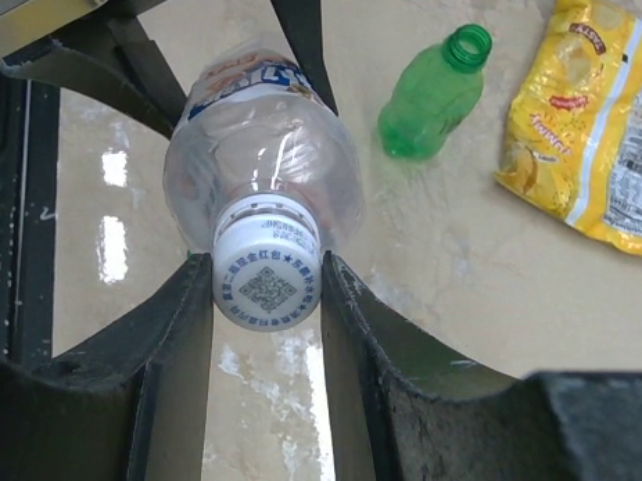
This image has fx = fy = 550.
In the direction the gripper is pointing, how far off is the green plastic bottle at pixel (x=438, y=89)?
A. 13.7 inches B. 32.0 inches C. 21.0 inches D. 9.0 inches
D.
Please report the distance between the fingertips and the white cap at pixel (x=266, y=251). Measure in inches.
0.3 inches.
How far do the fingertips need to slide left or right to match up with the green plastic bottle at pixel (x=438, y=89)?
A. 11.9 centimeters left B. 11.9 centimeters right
B.
